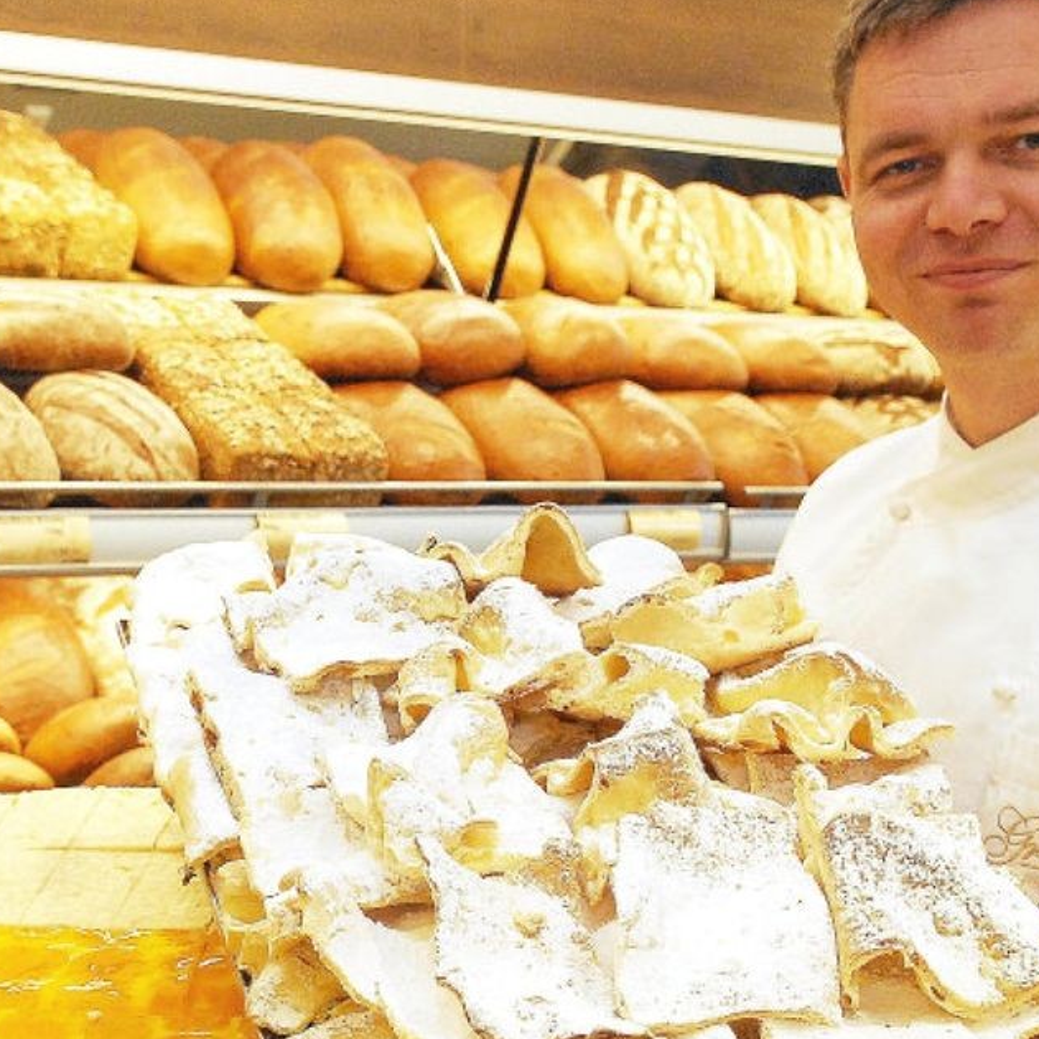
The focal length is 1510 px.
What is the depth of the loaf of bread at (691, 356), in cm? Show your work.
Opposite edges: (629, 356), (743, 358)
True size ≈ 22.5 cm
Apparent size = sqrt((743 - 629)^2 + (358 - 356)^2) = 114 px
Depth = focal length * true size / apparent size = 1510 * 22.5 / 114 = 298.0 cm
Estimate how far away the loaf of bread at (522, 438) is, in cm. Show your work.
Opposite edges: (439, 395), (605, 474)
True size ≈ 32.8 cm
Apparent size = sqrt((605 - 439)^2 + (474 - 395)^2) = 184 px
Depth = focal length * true size / apparent size = 1510 * 32.8 / 184 = 269.2 cm
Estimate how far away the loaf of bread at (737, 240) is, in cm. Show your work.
Opposite edges: (712, 184), (766, 312)
True size ≈ 30.7 cm
Apparent size = sqrt((766 - 712)^2 + (312 - 184)^2) = 139 px
Depth = focal length * true size / apparent size = 1510 * 30.7 / 139 = 333.5 cm
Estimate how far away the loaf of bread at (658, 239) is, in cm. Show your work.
Opposite edges: (626, 170), (685, 309)
True size ≈ 32.5 cm
Apparent size = sqrt((685 - 626)^2 + (309 - 170)^2) = 151 px
Depth = focal length * true size / apparent size = 1510 * 32.5 / 151 = 325.0 cm
